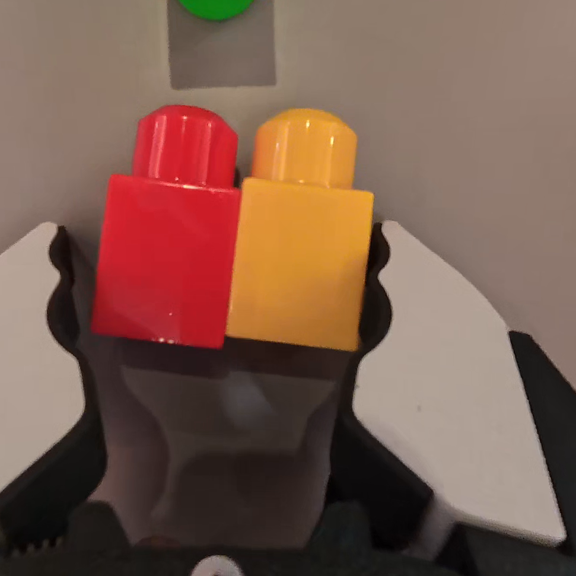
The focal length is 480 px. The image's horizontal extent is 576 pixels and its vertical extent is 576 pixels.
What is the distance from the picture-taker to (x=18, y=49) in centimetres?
12.9

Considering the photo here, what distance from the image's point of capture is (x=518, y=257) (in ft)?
0.504

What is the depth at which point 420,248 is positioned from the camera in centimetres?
11.5

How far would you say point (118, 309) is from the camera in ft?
0.356

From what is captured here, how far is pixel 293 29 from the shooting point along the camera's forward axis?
5.56 inches

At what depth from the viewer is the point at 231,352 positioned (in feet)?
0.468
